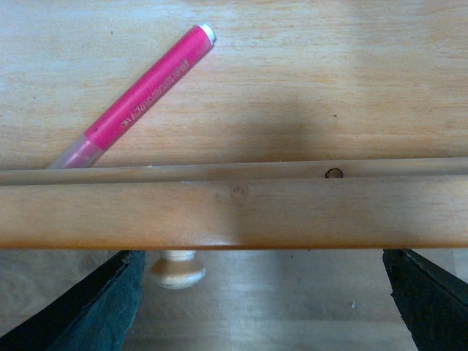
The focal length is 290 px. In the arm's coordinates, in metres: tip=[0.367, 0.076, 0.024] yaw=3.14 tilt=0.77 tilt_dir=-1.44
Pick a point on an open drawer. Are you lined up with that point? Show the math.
Open drawer: at (234, 212)
Where the gripper would land if lowered straight down: (257, 244)
Offset right in the picture ≈ -0.004 m
Offset up in the picture ≈ 0.007 m
Picture right, in the arm's axes = (cos(yaw), sin(yaw)) = (cos(3.14), sin(3.14)) = (-1.000, 0.002)
Picture up, in the arm's axes = (-sin(yaw), cos(yaw)) = (-0.002, -1.000)
Move = offset right * picture right + offset up * picture up = -0.004 * (-1.000, 0.002) + 0.007 * (-0.002, -1.000) = (0.004, -0.007) m
New position = tip + move = (0.367, 0.076) + (0.004, -0.007) = (0.371, 0.069) m
Distance to move = sqrt(0.004^2 + (-0.007)^2) = 0.008 m
Lined up (within 0.02 m)? 0.008 < 0.02, so yes
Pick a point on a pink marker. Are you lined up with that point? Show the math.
Pink marker: at (139, 94)
Where the gripper would land if lowered straight down: (257, 244)
Offset right in the picture ≈ -0.061 m
Offset up in the picture ≈ 0.075 m
Picture right, in the arm's axes = (cos(yaw), sin(yaw)) = (cos(3.14), sin(3.14)) = (-1.000, 0.002)
Picture up, in the arm's axes = (-sin(yaw), cos(yaw)) = (-0.002, -1.000)
Move = offset right * picture right + offset up * picture up = -0.061 * (-1.000, 0.002) + 0.075 * (-0.002, -1.000) = (0.061, -0.075) m
New position = tip + move = (0.367, 0.076) + (0.061, -0.075) = (0.428, 0.001) m
Distance to move = sqrt(0.061^2 + (-0.075)^2) = 0.097 m
Lined up (within 0.02 m)? 0.097 >= 0.02, so no
